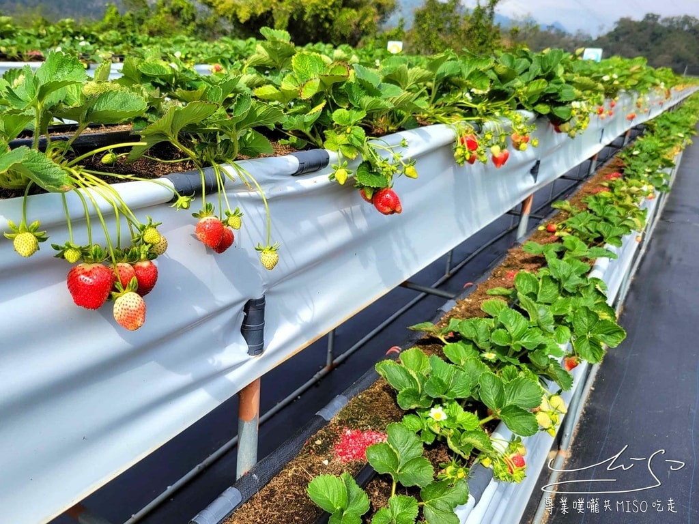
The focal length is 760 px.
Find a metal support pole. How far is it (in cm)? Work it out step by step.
Pixel: (248, 427)
Endpoints: (241, 475), (252, 381)
Apparent span = √((252 - 241)² + (475 - 381)²) = 95 px
Actual span ≈ 12.9 cm
Distance from the camera = focal length · actual span / apparent span = 760 · 12.9 / 95 = 103.2 cm
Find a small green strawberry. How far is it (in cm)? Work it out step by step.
Pixel: (26, 237)
Endpoints: (7, 224), (38, 244)
Apparent span = √((38 - 7)² + (244 - 224)²) = 37 px
Actual span ≈ 2.9 cm
Distance from the camera = focal length · actual span / apparent span = 760 · 2.9 / 37 = 59.6 cm
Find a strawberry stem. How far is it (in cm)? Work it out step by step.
Pixel: (101, 150)
Endpoints: (65, 164), (144, 142)
Apparent span = √((144 - 65)² + (164 - 142)²) = 82 px
Actual span ≈ 7.7 cm
Distance from the camera = focal length · actual span / apparent span = 760 · 7.7 / 82 = 71.4 cm
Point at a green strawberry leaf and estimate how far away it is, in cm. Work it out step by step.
Pixel: (115, 107)
Endpoints: (86, 113), (145, 102)
Apparent span = √((145 - 86)² + (113 - 102)²) = 60 px
Actual span ≈ 5.6 cm
Distance from the camera = focal length · actual span / apparent span = 760 · 5.6 / 60 = 70.9 cm
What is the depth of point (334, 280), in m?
1.08
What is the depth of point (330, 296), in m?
1.08
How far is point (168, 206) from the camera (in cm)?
76.3
